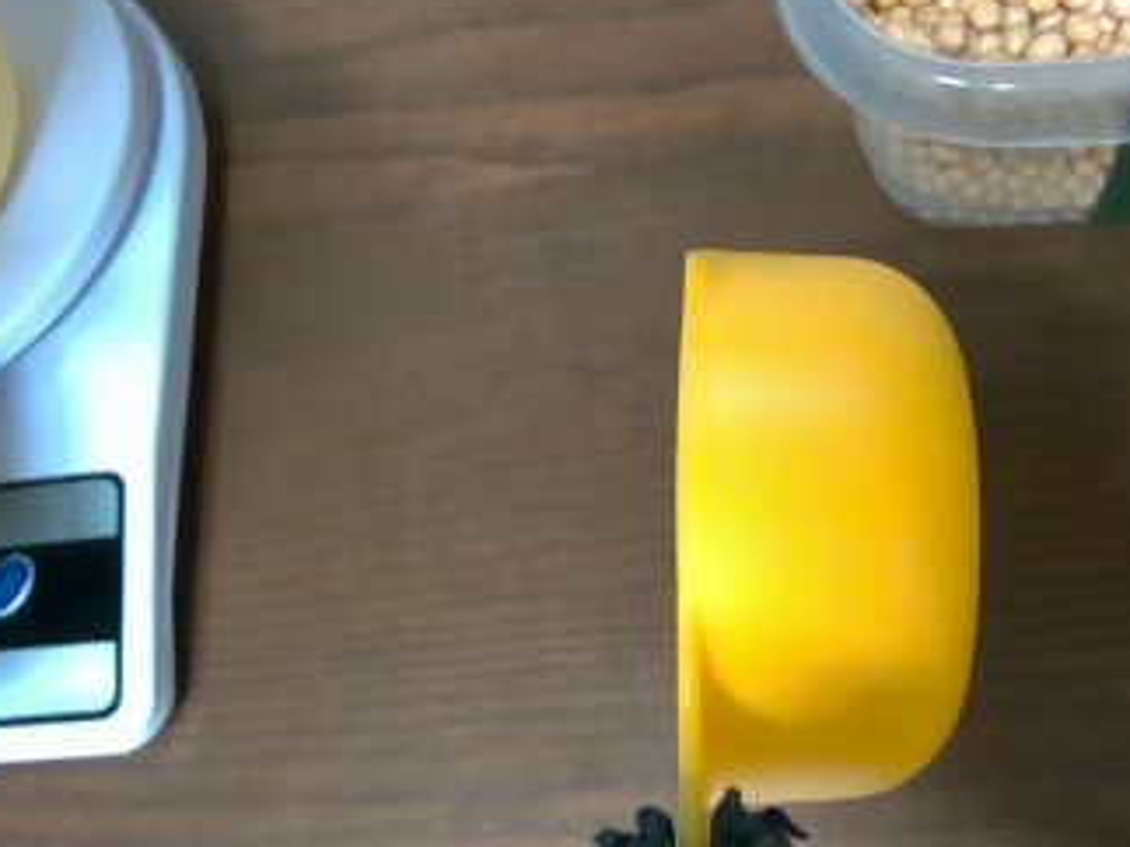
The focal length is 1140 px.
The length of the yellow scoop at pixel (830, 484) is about 5.5 centimeters.
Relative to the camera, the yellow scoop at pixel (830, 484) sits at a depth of 10.5 centimeters.
